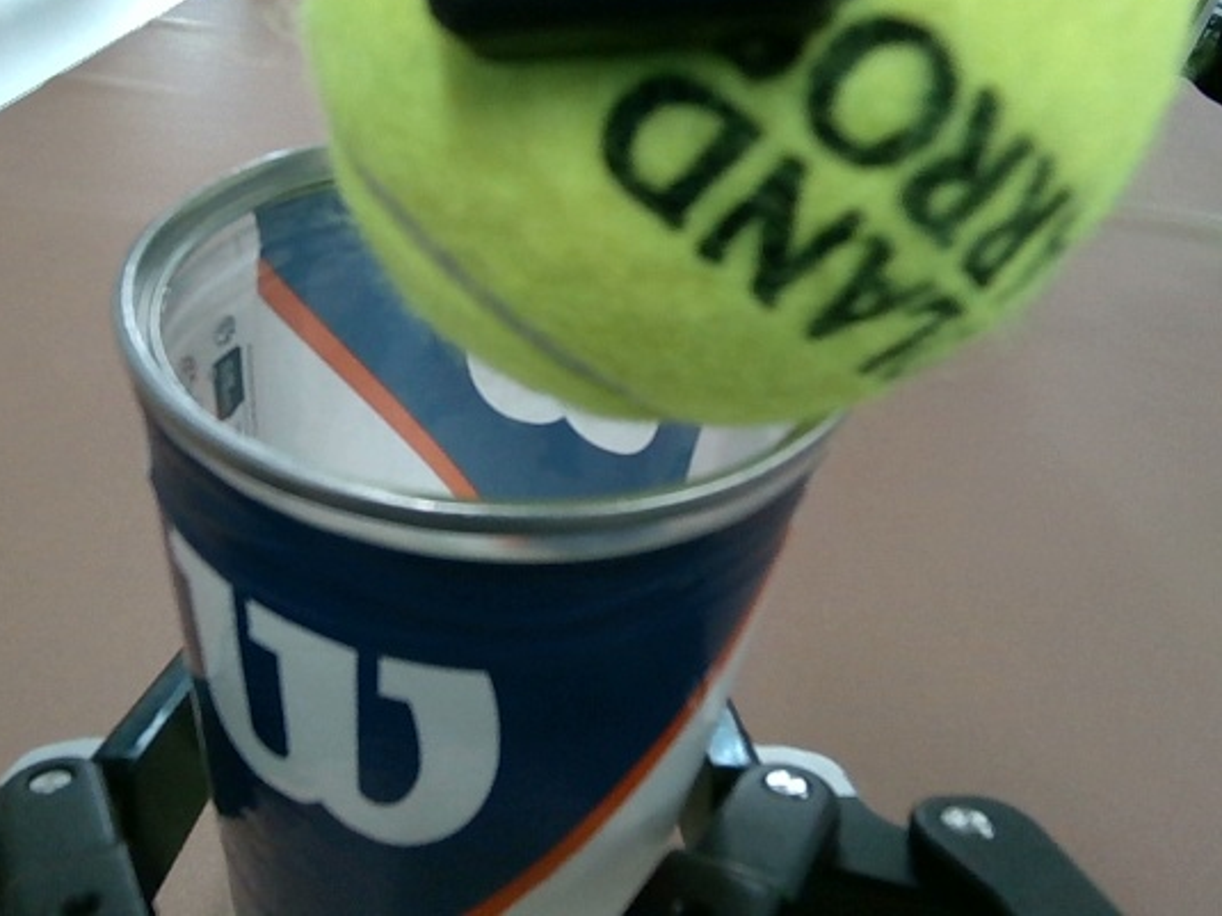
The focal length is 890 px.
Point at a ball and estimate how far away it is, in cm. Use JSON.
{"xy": [768, 138], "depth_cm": 6.1}
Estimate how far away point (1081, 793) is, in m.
0.28
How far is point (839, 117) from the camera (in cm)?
6.0
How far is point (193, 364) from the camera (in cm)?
11.2
